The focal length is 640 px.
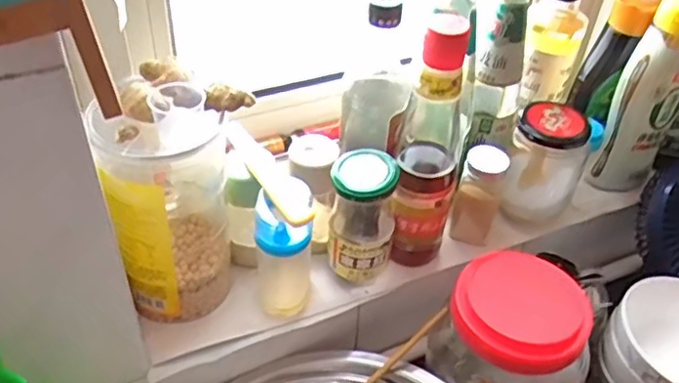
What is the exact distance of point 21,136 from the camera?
36.0cm

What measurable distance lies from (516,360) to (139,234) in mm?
320

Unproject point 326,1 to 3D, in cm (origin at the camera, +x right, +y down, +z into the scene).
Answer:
(-2.2, -31.0, 105.1)

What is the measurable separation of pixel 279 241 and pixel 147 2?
22.5 cm

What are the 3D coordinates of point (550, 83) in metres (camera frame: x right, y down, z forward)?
(0.217, -0.111, 0.661)

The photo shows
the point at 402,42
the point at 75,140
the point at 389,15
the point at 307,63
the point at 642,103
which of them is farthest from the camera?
the point at 307,63

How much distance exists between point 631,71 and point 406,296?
13.30 inches

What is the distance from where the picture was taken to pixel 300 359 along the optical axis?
2.048 feet

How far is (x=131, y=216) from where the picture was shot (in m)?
0.485

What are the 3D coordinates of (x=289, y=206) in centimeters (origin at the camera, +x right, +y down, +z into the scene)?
(-4.3, 1.3, 54.5)

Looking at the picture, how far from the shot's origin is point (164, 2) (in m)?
0.539

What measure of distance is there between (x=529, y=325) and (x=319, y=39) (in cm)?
66.8

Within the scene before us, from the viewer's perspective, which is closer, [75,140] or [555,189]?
[75,140]

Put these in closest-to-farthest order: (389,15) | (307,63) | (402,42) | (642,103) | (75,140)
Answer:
(75,140), (389,15), (642,103), (402,42), (307,63)

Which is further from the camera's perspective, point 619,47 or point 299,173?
point 619,47

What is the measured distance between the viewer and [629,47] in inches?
26.62

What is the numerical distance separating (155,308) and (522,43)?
0.418m

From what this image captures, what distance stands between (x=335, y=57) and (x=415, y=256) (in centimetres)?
52.9

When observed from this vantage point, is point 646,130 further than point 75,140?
Yes

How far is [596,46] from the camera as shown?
2.321 feet

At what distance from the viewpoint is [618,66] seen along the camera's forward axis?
698 mm

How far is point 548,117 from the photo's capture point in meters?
0.639

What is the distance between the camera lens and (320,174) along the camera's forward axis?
0.578 m
